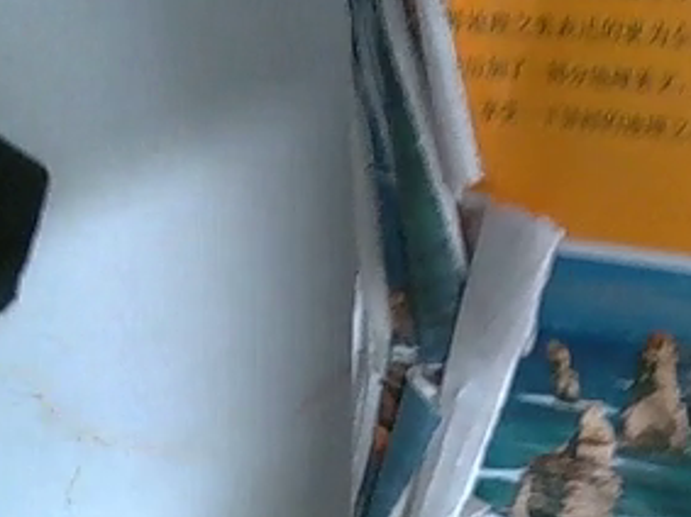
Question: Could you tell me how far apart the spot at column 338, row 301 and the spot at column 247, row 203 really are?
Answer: That's roughly 0.024 m.

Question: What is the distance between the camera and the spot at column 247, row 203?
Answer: 0.172 m from the camera.

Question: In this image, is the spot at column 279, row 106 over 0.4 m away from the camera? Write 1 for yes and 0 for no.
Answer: 0

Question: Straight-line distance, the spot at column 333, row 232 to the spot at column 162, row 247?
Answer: 0.030 m or so.

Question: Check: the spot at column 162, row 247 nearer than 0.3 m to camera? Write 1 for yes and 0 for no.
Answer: 1

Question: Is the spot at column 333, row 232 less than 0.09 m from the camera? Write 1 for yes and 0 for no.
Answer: 0

